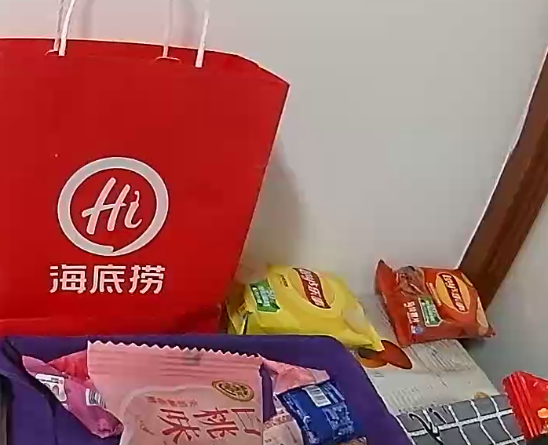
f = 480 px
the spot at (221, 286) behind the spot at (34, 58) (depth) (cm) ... 14.7
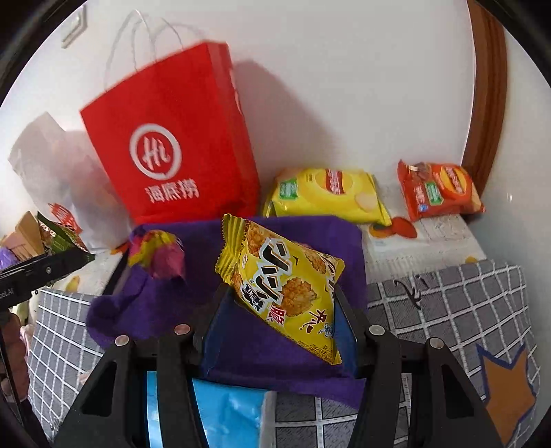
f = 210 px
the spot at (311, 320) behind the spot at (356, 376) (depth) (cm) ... 3.6
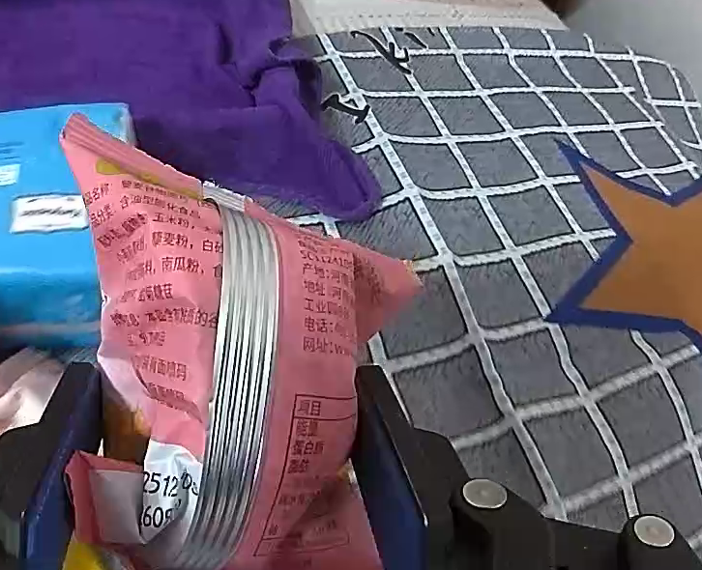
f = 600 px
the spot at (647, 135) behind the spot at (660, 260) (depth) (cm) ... 7.3
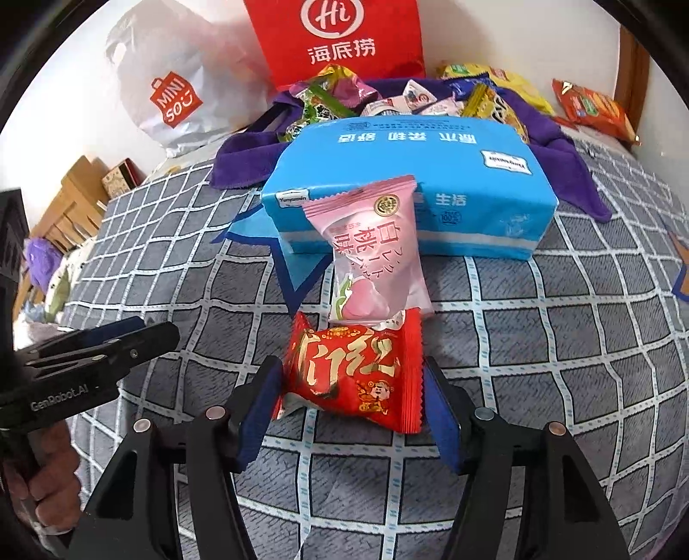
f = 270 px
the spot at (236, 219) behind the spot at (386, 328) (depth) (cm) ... 8.5
